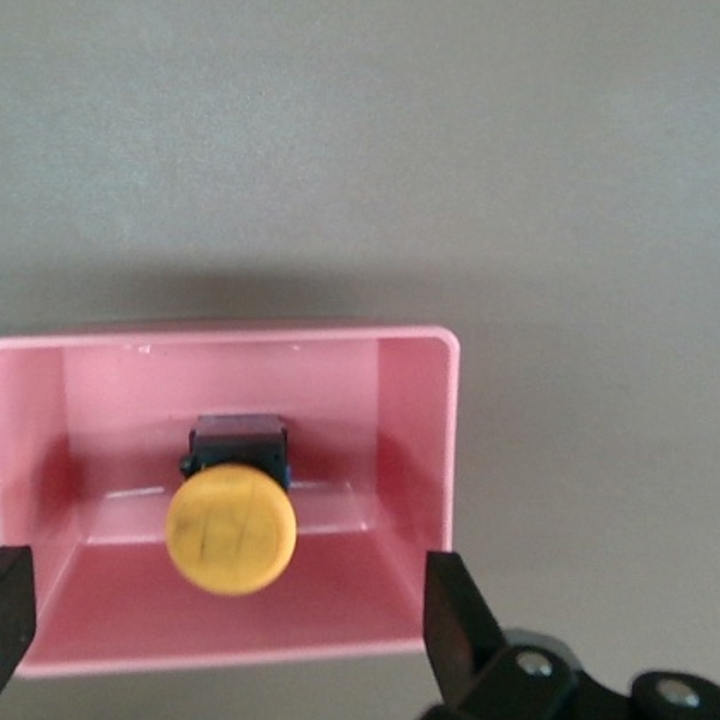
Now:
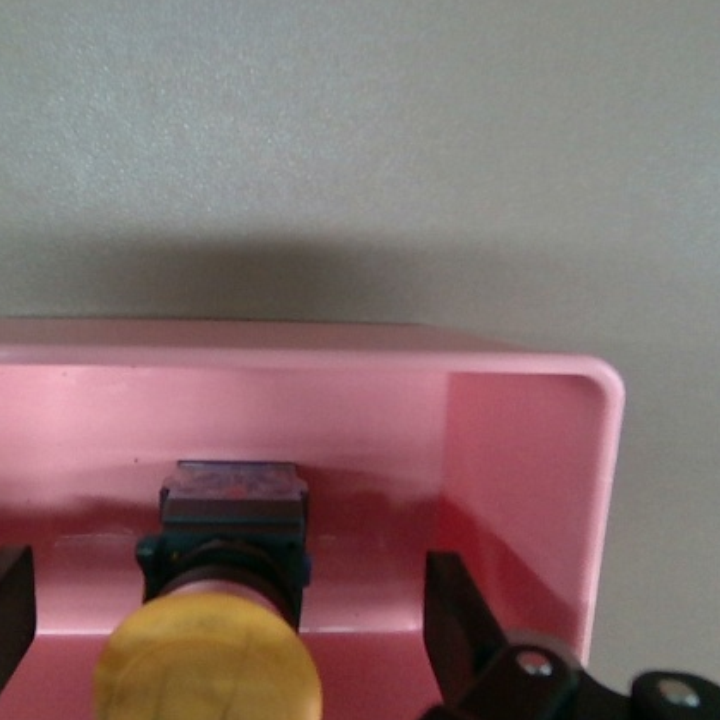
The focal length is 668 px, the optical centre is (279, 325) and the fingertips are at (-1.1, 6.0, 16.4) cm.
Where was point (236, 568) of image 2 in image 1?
[243, 463]
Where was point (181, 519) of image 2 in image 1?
[205, 445]
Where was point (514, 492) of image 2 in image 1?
[412, 421]
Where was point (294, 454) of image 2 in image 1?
[276, 408]
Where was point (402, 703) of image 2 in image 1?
[359, 568]
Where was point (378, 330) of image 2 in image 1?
[326, 321]
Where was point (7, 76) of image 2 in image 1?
[75, 163]
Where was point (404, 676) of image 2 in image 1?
[359, 553]
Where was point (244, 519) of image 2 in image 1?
[245, 442]
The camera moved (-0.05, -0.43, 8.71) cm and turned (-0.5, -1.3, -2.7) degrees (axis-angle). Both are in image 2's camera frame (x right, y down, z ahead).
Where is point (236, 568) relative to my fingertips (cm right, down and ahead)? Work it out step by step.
Match in image 1: (243, 463)
Lens distortion: small
Without the rotation = (243, 463) rotated by (0.5, 1.3, 2.7) degrees = (252, 455)
Parallax in y = 455 - 568 = -113 px
Pixels from centre = 455 - 325 = 130 px
Depth = (focal length * move down - pixels from centre * move ahead) / parallax = (668 * (-0.43) - 130 * 8.71) / (-113) = (-287.24 - 1132.3) / (-113) = -1419.54 / (-113) = 12.6 cm
Right of the camera = (x - centre x) * depth / focal length = (236 - 279) * 12.6 / 668 = -0.8 cm
Down from the camera = (y - centre y) * depth / focal length = (568 - 325) * 12.6 / 668 = 4.6 cm
From the fingertips = (right, down, depth) - fingertips = (-0.8, 4.6, 12.6) - (-1.1, 6.0, 16.4) = (0.3, -1.4, -3.8) cm
If I closed now, would that point be between the fingertips? maybe
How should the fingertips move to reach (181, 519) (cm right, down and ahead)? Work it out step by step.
Match in image 1: (205, 445)
Lens distortion: small
Without the rotation = (205, 445) rotated by (0.5, 1.3, 2.7) degrees = (215, 435)
Parallax in y = 435 - 519 = -84 px
Pixels from centre = 435 - 325 = 110 px
Depth = (focal length * move down - pixels from centre * move ahead) / parallax = (668 * (-0.43) - 110 * 8.71) / (-84) = (-287.24 - 958.1) / (-84) = -1245.34 / (-84) = 14.8 cm
Right of the camera = (x - centre x) * depth / focal length = (181 - 279) * 14.8 / 668 = -2.2 cm
Down from the camera = (y - centre y) * depth / focal length = (519 - 325) * 14.8 / 668 = 4.3 cm
From the fingertips = (right, down, depth) - fingertips = (-2.2, 4.3, 14.8) - (-1.1, 6.0, 16.4) = (-1.1, -1.7, -1.6) cm
If I closed now, would that point be between the fingertips? no
